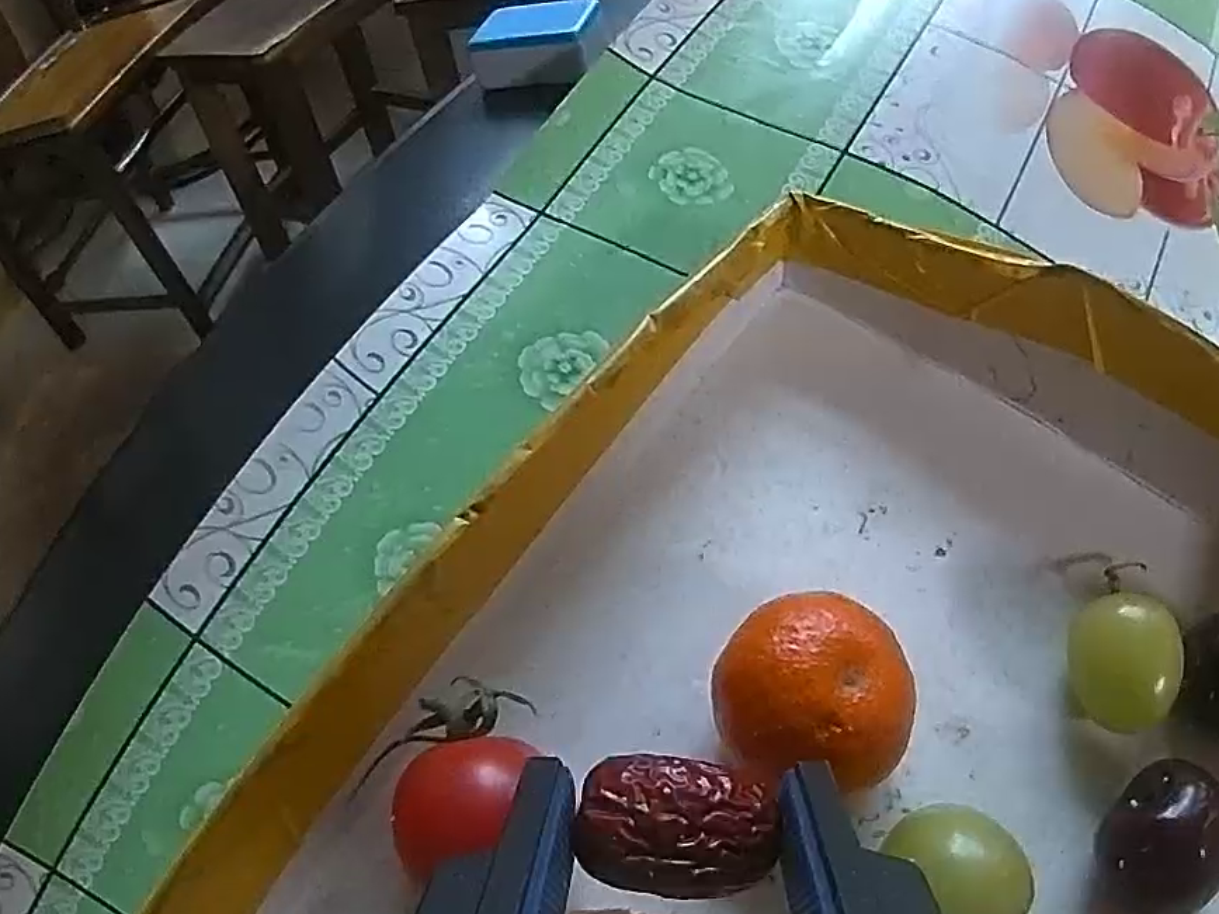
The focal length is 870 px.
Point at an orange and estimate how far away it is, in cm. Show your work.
Location: (811, 683)
Endpoints: (716, 662), (915, 709)
Span in the image = √((915 − 716)² + (709 − 662)²) = 204 px
True span ≈ 3.4 cm
Distance from the camera = focal length × true span ÷ span in the image = 870 × 3.4 ÷ 204 = 14.5 cm
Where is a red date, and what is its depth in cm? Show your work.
Location: (686, 829)
Endpoints: (667, 896), (687, 758)
Span in the image = √((687 − 667)² + (896 − 758)²) = 139 px
True span ≈ 1.9 cm
Distance from the camera = focal length × true span ÷ span in the image = 870 × 1.9 ÷ 139 = 11.9 cm
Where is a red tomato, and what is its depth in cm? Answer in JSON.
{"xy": [452, 796], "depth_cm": 13.2}
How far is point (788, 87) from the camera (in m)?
0.220
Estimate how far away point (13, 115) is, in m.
0.870
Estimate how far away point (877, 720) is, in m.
0.136
